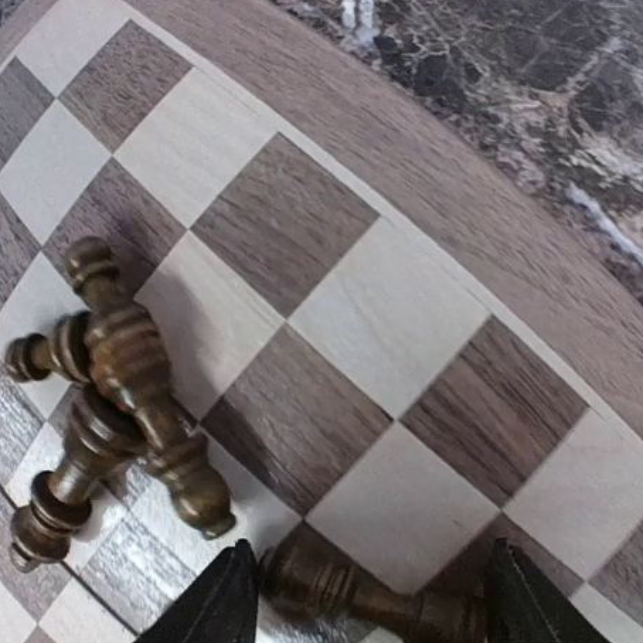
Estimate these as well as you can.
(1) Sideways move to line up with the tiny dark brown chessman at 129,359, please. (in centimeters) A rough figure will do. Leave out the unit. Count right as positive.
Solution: -5
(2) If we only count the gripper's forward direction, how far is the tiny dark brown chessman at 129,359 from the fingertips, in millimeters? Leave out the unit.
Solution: 14
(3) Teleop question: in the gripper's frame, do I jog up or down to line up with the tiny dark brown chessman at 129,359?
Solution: up
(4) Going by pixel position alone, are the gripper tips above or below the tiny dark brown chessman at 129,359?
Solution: below
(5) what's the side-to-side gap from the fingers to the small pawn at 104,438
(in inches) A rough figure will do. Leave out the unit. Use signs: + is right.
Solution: -2
